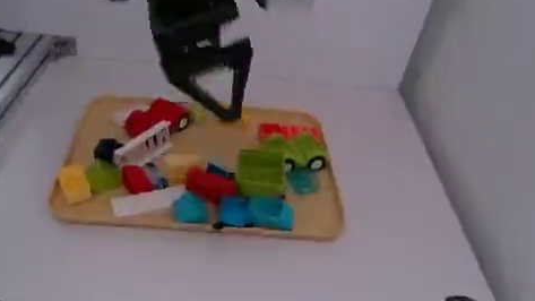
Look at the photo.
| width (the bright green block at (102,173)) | 1.7 inches. |
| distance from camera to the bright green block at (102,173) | 22.5 inches. |
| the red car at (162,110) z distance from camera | 26.9 inches. |
